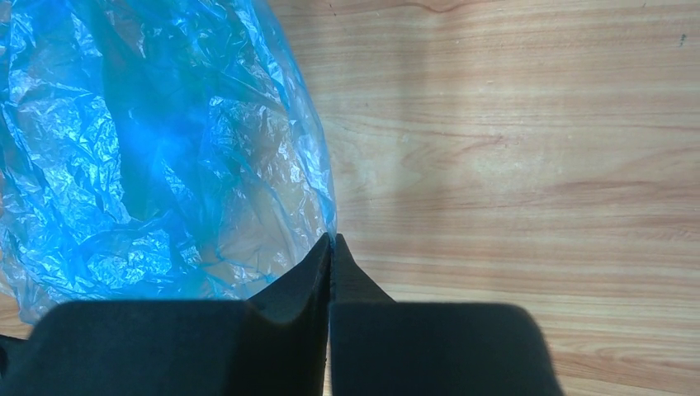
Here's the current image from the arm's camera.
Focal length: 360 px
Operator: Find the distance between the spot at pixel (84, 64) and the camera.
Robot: The spot at pixel (84, 64) sits about 16.5 cm away.
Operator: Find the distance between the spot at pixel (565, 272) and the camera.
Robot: The spot at pixel (565, 272) sits about 18.1 cm away.
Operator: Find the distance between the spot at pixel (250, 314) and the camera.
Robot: The spot at pixel (250, 314) sits about 3.7 cm away.
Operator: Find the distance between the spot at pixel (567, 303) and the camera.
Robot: The spot at pixel (567, 303) sits about 18.5 cm away.
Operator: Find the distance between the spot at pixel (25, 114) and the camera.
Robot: The spot at pixel (25, 114) sits about 16.6 cm away.
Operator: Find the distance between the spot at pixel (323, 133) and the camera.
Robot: The spot at pixel (323, 133) sits about 19.9 cm away.
